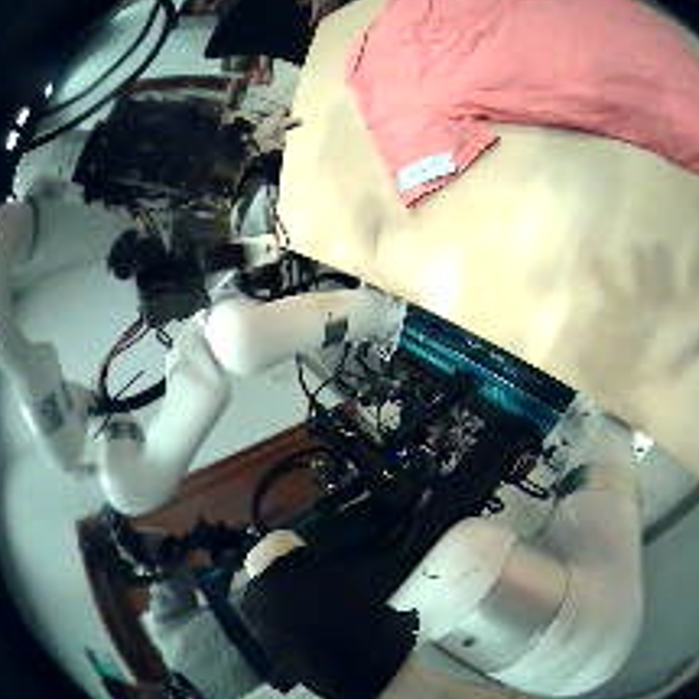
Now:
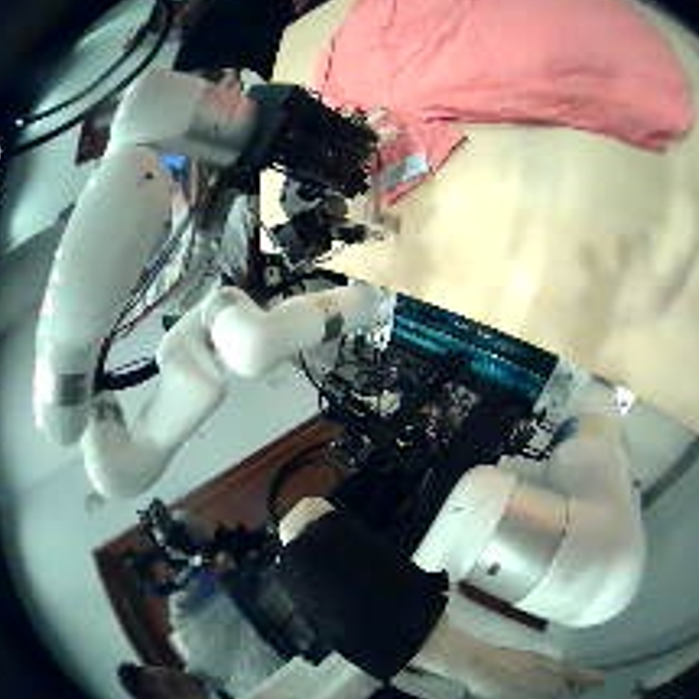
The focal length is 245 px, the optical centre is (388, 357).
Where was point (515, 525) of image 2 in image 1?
[502, 599]
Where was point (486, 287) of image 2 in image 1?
[504, 306]
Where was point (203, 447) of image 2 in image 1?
hidden
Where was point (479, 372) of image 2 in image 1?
[488, 397]
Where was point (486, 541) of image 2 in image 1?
[465, 613]
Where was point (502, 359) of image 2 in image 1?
[514, 386]
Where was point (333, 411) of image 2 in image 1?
[319, 428]
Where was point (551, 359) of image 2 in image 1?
[567, 392]
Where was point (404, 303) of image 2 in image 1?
[414, 314]
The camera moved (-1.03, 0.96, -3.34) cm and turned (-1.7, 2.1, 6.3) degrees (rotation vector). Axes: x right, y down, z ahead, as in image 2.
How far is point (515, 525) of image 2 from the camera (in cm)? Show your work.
Match in image 1: (502, 599)
Lens distortion: too large to triangulate
Estimated depth ~ 13.1 cm
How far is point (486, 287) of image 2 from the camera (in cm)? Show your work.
Match in image 1: (504, 306)
Lens distortion: too large to triangulate
Estimated depth ~ 33.3 cm
